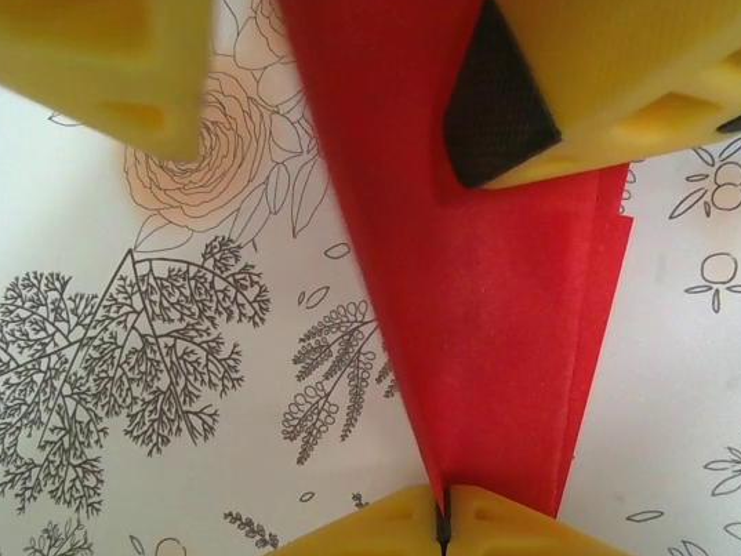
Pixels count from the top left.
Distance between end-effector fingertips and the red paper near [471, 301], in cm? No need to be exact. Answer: About 4cm from the red paper near [471, 301].
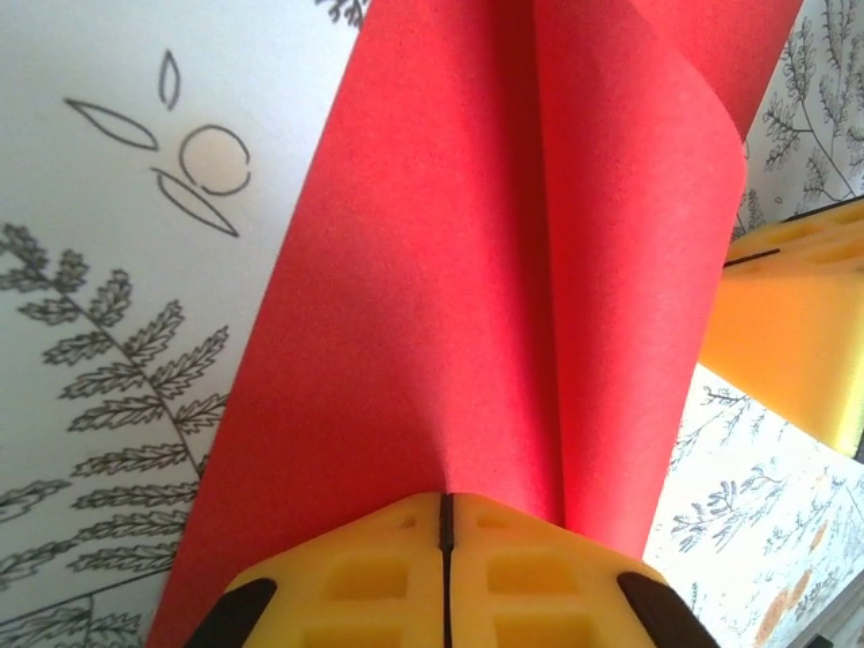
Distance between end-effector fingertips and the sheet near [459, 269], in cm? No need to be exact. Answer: About 5cm from the sheet near [459, 269].
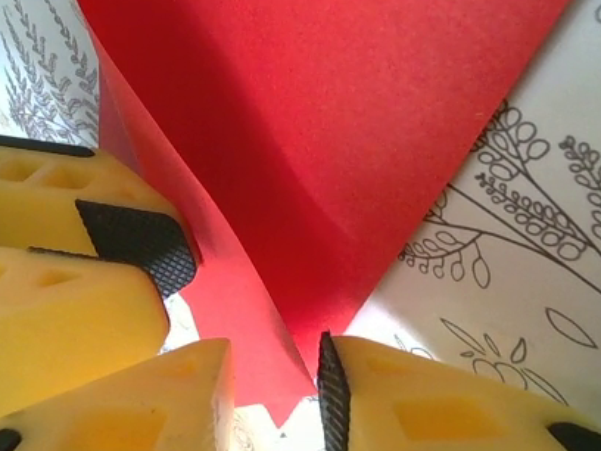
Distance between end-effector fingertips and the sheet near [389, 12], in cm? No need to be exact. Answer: About 6cm from the sheet near [389, 12].
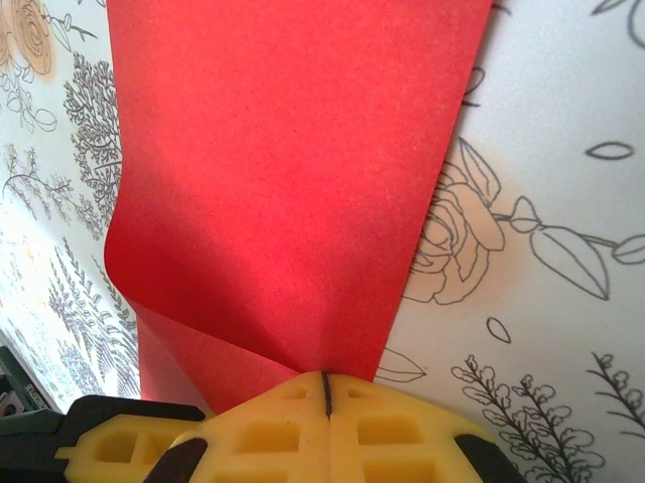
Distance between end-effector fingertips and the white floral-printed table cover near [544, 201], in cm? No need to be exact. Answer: About 6cm from the white floral-printed table cover near [544, 201].
